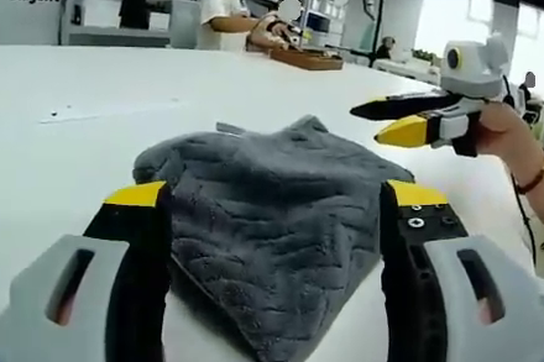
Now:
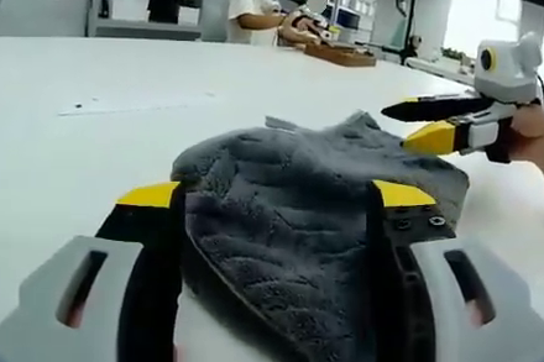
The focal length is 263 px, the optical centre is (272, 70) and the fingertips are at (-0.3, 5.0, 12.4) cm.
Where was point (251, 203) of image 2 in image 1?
[195, 194]
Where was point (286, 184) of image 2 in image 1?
[226, 180]
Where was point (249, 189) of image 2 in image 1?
[195, 183]
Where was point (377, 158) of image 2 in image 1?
[319, 159]
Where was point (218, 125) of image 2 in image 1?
[175, 129]
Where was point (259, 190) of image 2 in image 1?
[203, 184]
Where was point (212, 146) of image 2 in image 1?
[166, 147]
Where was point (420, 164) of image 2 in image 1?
[361, 164]
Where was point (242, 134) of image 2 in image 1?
[192, 137]
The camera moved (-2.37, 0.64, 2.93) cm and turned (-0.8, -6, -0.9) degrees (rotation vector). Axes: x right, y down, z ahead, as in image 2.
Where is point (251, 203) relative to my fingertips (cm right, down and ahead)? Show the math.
In image 1: (195, 194)
Lens distortion: too large to triangulate
Depth ≈ 13.0 cm
Right of the camera ≈ -1.2 cm
Down from the camera ≈ 7.3 cm
Offset = (right, down, depth) − fingertips = (-1.2, 7.3, 13.0) − (-0.3, 5.0, 12.4) = (-0.9, 2.3, 0.6) cm
If I closed now, would that point be between the fingertips? no
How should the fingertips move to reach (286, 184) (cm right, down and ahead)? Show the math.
In image 1: (226, 180)
Lens distortion: too large to triangulate
Depth ≈ 14.9 cm
Right of the camera ≈ 0.8 cm
Down from the camera ≈ 7.0 cm
Offset = (right, down, depth) − fingertips = (0.8, 7.0, 14.9) − (-0.3, 5.0, 12.4) = (1.1, 2.0, 2.5) cm
If I closed now, would that point be between the fingertips? no
